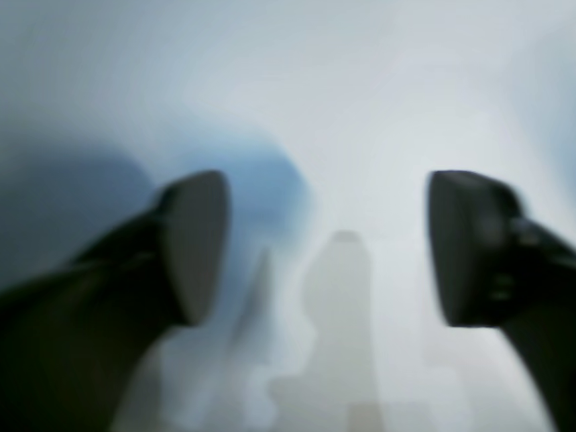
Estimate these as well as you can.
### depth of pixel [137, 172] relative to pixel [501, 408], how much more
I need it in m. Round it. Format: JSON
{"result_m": 0.03}

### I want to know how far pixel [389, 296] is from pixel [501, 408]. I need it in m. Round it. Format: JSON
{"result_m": 0.07}

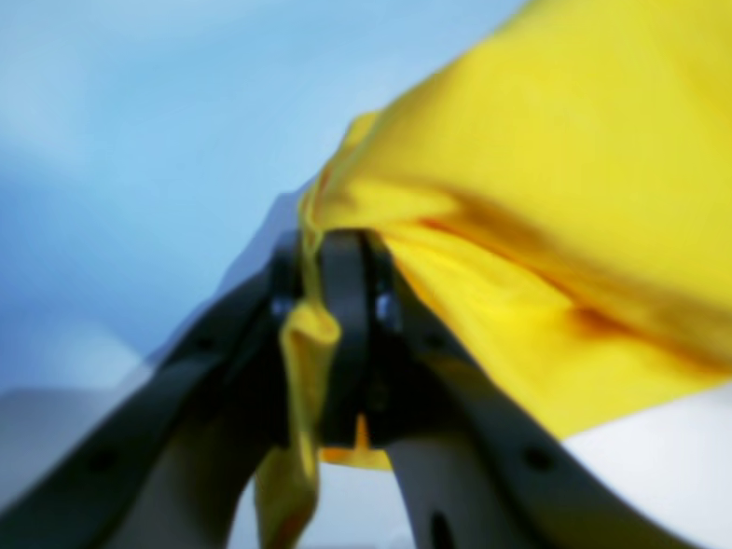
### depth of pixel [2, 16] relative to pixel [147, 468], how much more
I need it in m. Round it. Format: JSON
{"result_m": 0.10}

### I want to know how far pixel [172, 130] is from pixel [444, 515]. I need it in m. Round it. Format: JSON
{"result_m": 0.15}

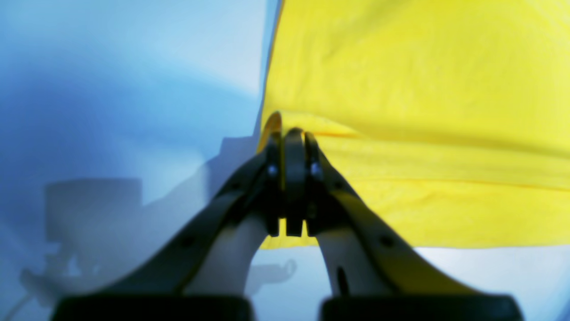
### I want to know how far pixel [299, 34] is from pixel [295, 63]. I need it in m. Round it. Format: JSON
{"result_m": 0.02}

